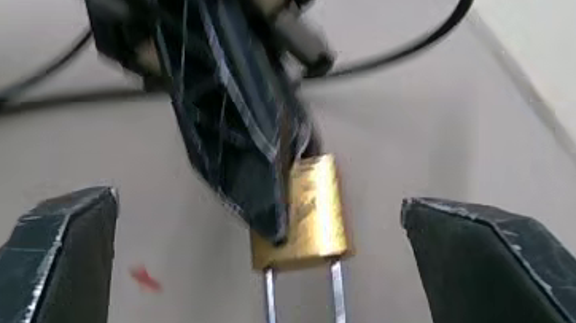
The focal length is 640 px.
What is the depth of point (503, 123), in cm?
29.0
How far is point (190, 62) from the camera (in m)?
0.153
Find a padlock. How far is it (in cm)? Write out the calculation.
Location: (317, 233)
Edge pixels: (261, 272), (348, 255)
Apparent size = √((348 − 261)² + (272 − 255)²) = 89 px
True size ≈ 2.1 cm
Distance from the camera = focal length × true size / apparent size = 640 × 2.1 / 89 = 15.1 cm
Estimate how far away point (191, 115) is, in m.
0.147
